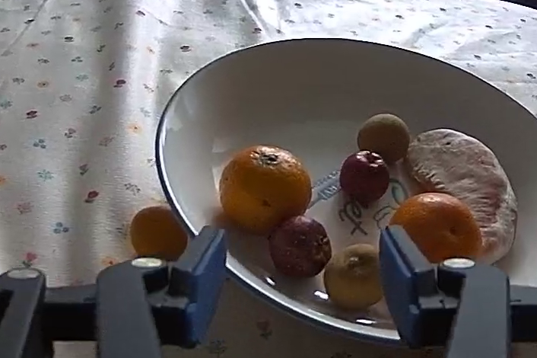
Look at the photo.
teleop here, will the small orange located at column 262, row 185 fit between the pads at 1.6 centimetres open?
no
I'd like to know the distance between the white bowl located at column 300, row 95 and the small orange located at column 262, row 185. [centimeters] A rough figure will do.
10
